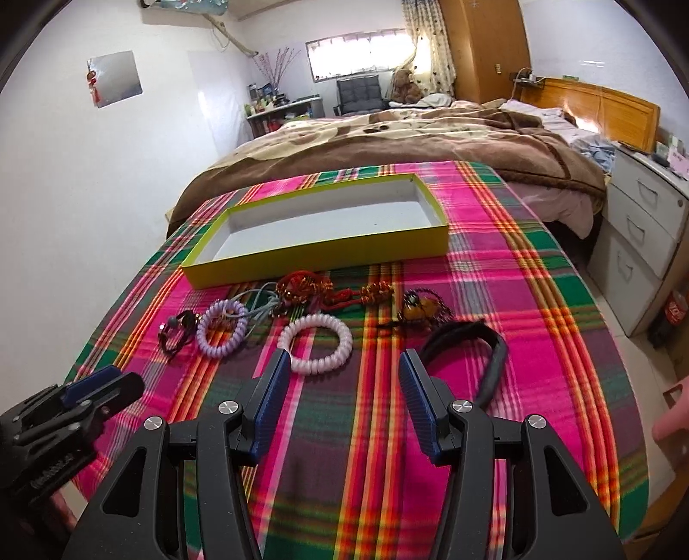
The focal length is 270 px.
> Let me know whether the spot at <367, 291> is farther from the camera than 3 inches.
yes
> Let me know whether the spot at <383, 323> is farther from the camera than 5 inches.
yes
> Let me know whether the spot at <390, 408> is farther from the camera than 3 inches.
yes
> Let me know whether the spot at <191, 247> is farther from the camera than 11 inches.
yes
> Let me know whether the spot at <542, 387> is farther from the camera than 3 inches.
yes
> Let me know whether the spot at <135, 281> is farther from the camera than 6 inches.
yes
